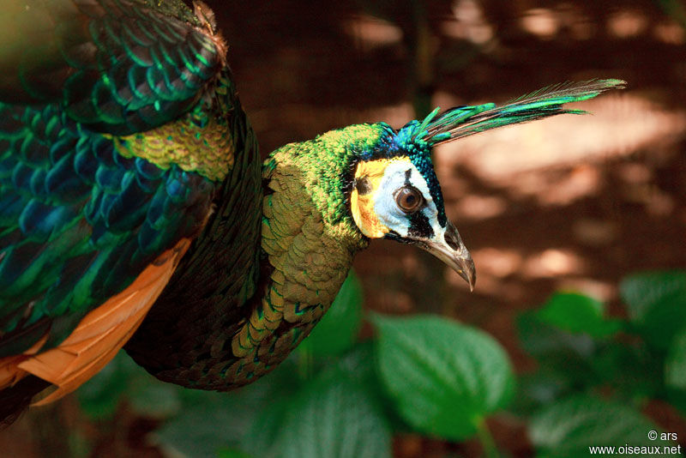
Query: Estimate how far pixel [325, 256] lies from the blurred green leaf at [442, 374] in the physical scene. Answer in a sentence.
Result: As the crow flies, the blurred green leaf at [442, 374] to pixel [325, 256] is 226 mm.
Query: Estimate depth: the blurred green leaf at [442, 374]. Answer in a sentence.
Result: In this image, the depth of the blurred green leaf at [442, 374] is roughly 549 mm.
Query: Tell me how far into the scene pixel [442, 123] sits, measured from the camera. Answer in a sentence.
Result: As far as I can tell, pixel [442, 123] is 340 mm from the camera.
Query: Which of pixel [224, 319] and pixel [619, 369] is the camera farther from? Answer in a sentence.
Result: Between pixel [224, 319] and pixel [619, 369], the object deeper in the scene is pixel [619, 369].
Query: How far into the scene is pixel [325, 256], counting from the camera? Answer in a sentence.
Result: The picture puts pixel [325, 256] at a depth of 344 mm.
